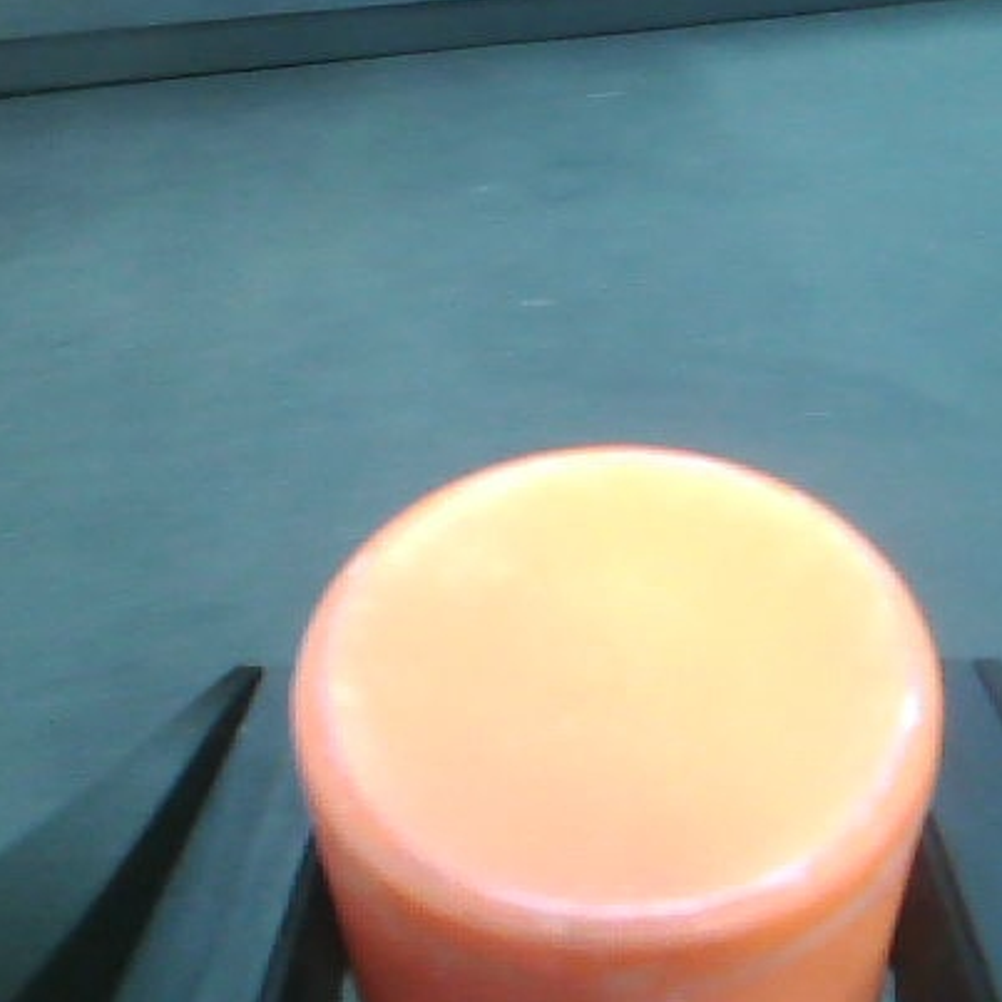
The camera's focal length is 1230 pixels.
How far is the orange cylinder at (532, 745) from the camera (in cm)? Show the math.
Physical size ~ 4.6 cm
Endpoints: (297, 745), (938, 745)
Size in pixels = 938 - 297 = 641 px
Depth = focal length * physical size / size in pixels = 1230 * 4.6 / 641 = 8.8 cm
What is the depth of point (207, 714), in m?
0.11
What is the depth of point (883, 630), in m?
0.10
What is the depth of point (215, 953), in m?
0.08
